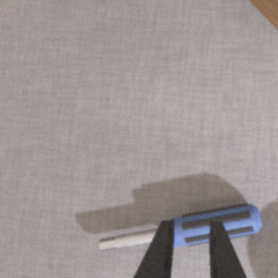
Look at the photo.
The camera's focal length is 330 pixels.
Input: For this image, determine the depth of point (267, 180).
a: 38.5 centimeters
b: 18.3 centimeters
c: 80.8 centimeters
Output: b
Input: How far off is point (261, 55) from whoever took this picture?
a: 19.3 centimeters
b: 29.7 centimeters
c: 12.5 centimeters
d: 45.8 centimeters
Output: a
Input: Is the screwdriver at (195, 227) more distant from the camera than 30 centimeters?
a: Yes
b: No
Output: b
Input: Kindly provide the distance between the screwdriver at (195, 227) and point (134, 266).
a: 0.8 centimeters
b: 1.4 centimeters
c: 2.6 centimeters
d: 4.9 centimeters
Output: d
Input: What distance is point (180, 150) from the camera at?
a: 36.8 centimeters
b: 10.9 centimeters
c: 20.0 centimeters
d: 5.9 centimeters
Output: c
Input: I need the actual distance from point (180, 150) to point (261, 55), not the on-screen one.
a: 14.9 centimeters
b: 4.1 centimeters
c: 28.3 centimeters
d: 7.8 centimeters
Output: d
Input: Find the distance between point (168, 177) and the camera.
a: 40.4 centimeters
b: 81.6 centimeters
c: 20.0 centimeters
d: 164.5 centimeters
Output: c
